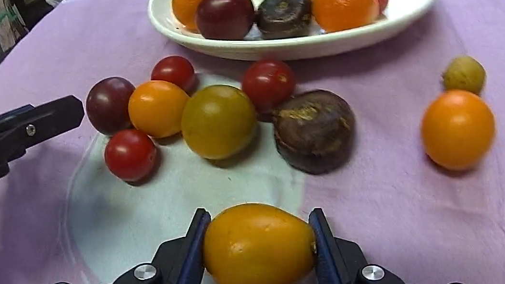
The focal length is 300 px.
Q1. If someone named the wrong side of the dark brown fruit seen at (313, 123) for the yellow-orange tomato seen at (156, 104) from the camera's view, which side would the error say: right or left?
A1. Right.

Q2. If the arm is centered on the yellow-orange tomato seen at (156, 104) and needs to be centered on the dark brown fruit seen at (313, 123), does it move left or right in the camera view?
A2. Right.

